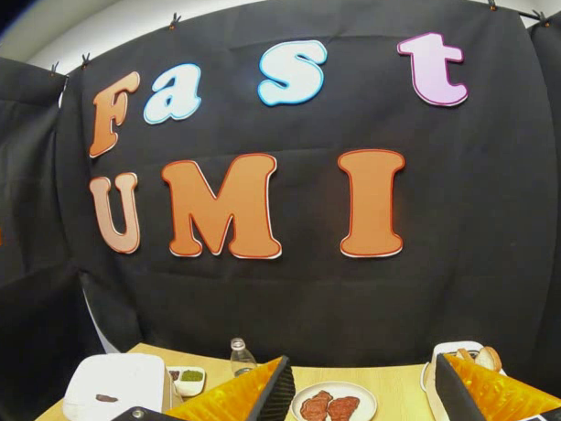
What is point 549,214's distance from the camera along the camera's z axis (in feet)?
1.765

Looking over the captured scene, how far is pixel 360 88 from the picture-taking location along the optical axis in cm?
66.9

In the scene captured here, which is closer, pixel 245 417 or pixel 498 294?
pixel 245 417

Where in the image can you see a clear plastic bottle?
[241,356]

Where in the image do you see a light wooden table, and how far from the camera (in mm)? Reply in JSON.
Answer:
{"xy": [401, 407], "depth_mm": 456}

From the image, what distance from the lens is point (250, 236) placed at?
76.8 centimetres

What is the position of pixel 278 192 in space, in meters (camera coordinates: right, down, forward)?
(-0.006, -0.051, 0.738)

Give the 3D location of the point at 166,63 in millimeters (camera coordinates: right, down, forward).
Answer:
(-427, -557, 819)

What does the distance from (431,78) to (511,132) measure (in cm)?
27.4

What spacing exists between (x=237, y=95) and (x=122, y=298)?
924 mm

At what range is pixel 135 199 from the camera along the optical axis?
88.3cm

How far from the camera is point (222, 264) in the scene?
80.9cm

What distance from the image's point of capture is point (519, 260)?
57.3 centimetres

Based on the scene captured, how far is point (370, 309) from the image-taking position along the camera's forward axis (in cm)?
70.3

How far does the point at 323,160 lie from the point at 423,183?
25.6 centimetres

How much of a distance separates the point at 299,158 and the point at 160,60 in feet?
2.208

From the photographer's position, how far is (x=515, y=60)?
1.777 ft
